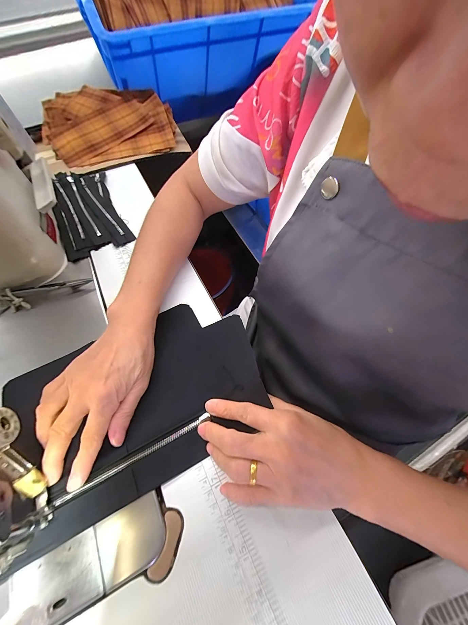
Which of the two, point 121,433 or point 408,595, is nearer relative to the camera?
point 121,433

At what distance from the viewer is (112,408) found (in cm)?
21.6

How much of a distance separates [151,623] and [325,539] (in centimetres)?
13.8

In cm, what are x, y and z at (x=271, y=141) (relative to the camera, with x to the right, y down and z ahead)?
(3.5, -16.0, 22.8)

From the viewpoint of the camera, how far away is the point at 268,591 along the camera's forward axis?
17.6 cm

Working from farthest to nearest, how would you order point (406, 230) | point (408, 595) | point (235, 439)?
point (408, 595) > point (235, 439) > point (406, 230)

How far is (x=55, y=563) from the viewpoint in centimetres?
18.9

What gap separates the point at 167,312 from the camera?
0.295 metres

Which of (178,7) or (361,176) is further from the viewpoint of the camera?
(178,7)

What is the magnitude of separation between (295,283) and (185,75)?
0.594m

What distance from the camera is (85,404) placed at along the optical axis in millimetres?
209

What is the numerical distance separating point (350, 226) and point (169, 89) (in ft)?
1.983

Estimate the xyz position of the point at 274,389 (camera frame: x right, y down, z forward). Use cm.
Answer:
(6.3, 11.8, 37.2)

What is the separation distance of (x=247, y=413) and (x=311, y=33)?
0.300 meters

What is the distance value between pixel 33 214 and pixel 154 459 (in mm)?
330

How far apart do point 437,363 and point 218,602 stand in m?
0.230

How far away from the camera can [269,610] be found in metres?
0.171

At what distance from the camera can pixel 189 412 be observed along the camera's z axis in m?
0.232

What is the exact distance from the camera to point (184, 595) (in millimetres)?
179

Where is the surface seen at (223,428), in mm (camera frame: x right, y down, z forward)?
(-9, 98, 204)

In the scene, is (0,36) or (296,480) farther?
(0,36)

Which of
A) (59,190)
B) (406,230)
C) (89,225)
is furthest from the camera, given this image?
(59,190)

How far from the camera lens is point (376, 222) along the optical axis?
0.170 metres
